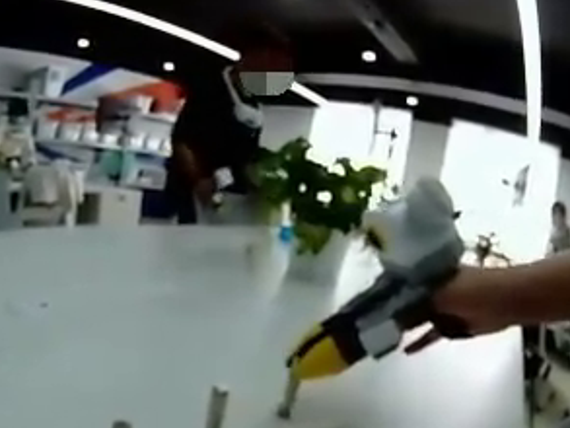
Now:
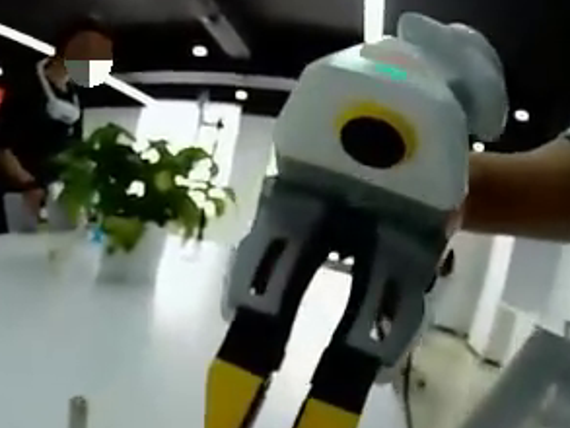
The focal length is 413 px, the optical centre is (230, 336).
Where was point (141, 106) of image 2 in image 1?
[315, 106]
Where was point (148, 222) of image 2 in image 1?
[334, 229]
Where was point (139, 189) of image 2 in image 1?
[326, 198]
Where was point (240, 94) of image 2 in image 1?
[410, 100]
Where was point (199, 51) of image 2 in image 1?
[368, 56]
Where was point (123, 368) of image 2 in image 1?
hidden
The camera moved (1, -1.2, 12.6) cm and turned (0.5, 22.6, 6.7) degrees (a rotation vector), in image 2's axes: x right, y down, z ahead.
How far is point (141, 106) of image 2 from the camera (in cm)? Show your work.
Match in image 1: (315, 106)
Lens distortion: too large to triangulate
Depth by eye ~ 511.0 cm
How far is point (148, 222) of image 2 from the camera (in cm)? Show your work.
Match in image 1: (334, 229)
Lens distortion: too large to triangulate
Depth by eye ~ 79.2 cm
